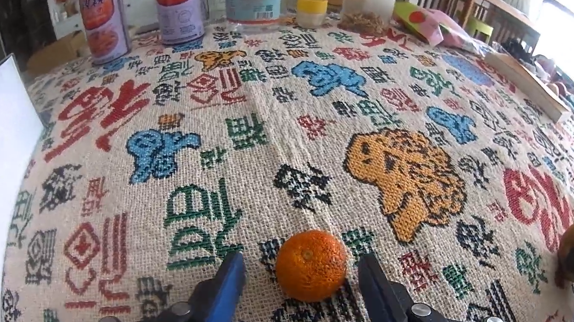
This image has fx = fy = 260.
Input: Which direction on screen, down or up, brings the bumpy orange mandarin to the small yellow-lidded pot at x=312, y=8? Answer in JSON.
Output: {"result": "up"}
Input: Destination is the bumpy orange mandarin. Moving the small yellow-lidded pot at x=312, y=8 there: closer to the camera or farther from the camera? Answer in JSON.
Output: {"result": "closer"}
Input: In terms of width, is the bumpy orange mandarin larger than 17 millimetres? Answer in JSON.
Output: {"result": true}
